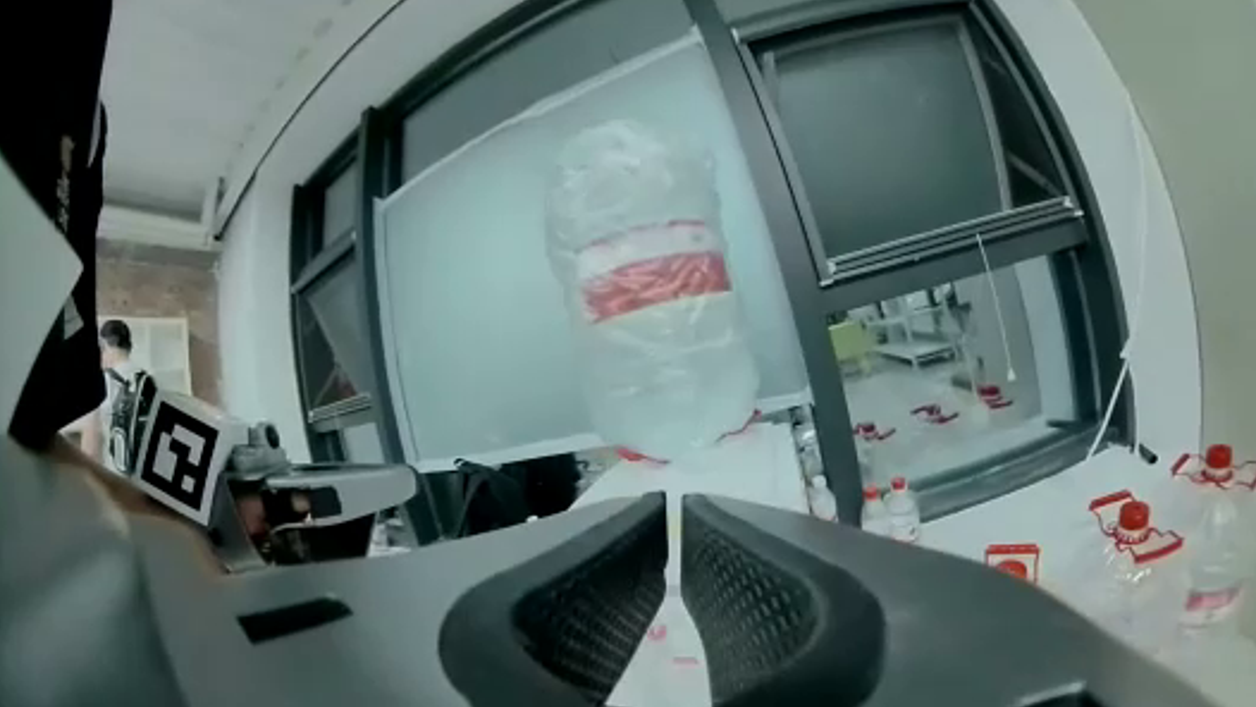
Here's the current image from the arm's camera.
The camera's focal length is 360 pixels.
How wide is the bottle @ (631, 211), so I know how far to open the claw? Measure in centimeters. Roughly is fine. 22 centimeters
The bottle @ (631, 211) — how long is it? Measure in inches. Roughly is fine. 18 inches
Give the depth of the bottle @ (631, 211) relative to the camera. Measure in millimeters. 437 millimeters
